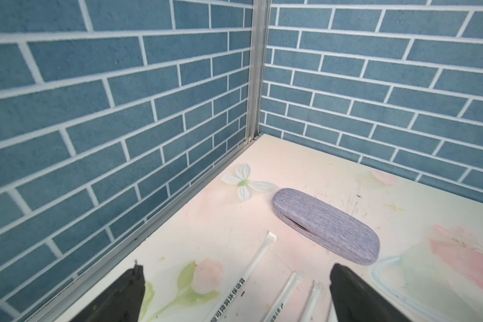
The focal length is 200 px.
**I'm curious how wide the grey pouch at (322, 222) is.
Options: 6 cm | 10 cm**
6 cm

**Let me know the depth of the grey pouch at (322, 222).
Options: 52 cm | 29 cm**
29 cm

